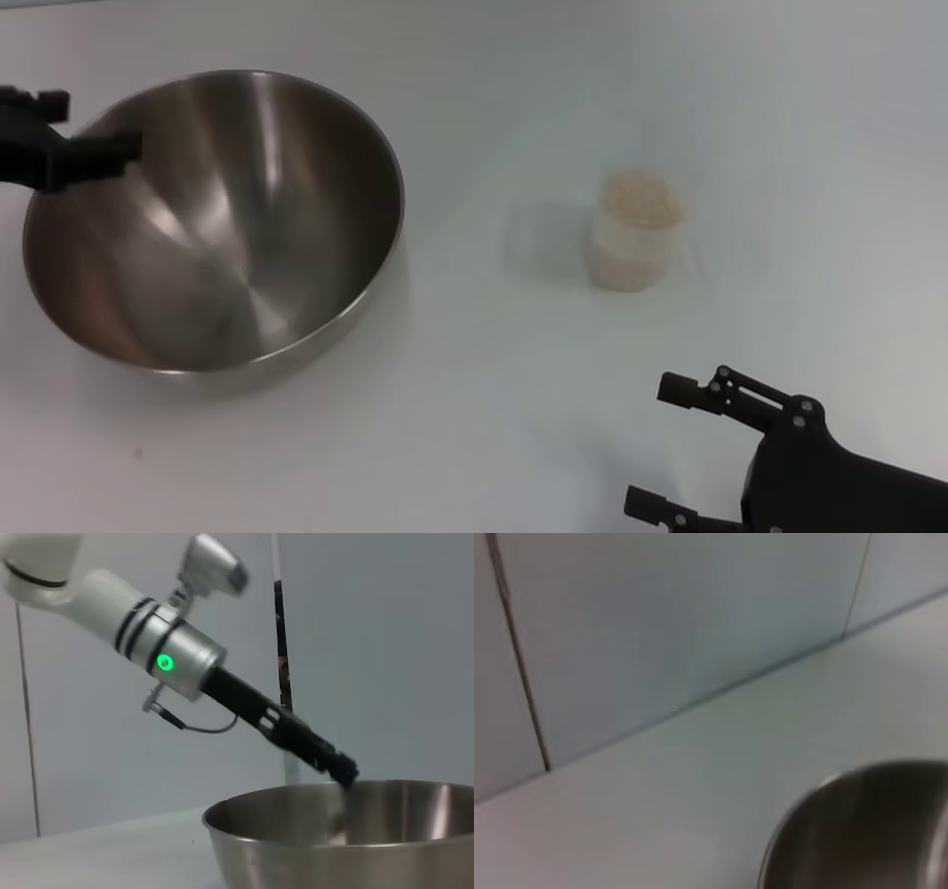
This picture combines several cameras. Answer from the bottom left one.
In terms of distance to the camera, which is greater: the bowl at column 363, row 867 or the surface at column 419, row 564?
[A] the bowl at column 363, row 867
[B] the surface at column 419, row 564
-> B
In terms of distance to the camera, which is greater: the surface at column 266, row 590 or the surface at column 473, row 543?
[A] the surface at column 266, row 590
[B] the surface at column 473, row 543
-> A
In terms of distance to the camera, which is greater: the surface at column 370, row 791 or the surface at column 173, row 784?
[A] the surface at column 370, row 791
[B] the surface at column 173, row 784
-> B
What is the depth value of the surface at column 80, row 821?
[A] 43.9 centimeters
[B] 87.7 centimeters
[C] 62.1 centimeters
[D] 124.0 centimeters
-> B
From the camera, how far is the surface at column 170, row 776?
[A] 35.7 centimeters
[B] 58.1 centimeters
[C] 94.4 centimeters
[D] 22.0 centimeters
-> C
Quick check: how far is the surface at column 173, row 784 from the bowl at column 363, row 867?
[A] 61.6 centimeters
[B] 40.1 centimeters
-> A
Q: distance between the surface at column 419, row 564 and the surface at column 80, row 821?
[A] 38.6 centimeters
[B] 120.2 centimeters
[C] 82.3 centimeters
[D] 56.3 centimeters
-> D
